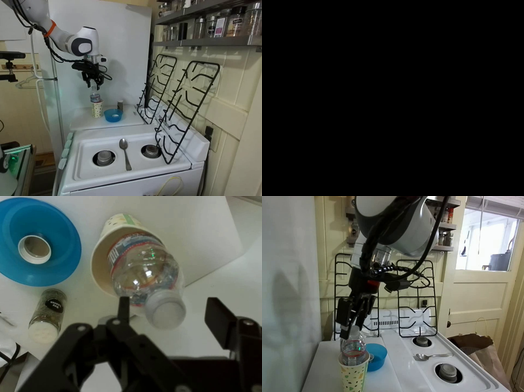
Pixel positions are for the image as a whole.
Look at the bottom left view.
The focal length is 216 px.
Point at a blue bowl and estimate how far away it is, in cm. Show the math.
Position in the image: (64, 259)
Edges: (11, 279), (49, 204)
Size in the image = sqrt((49 - 11)**2 + (279 - 204)**2) = 84 px
True size ~ 11.4 cm
Distance = focal length * true size / size in the image = 216 * 11.4 / 84 = 29.3 cm
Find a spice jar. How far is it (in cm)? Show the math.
Position in the image: (48, 312)
Edges: (33, 312), (62, 319)
Size in the image = sqrt((62 - 33)**2 + (319 - 312)**2) = 30 px
True size ~ 4.1 cm
Distance = focal length * true size / size in the image = 216 * 4.1 / 30 = 29.5 cm
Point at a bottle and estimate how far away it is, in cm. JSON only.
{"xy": [141, 264], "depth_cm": 17.9}
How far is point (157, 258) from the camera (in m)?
0.179
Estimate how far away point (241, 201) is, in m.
0.485
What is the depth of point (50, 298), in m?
0.335
